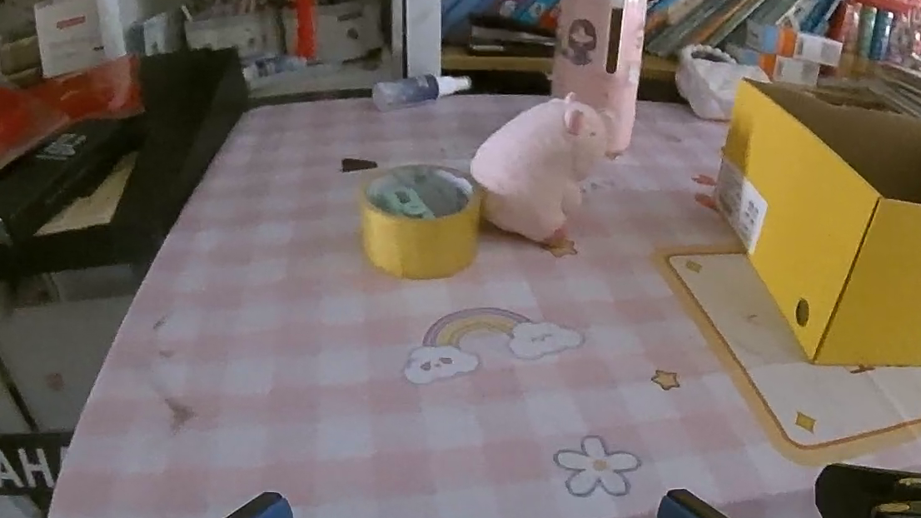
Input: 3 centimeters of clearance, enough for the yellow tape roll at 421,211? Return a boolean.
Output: false
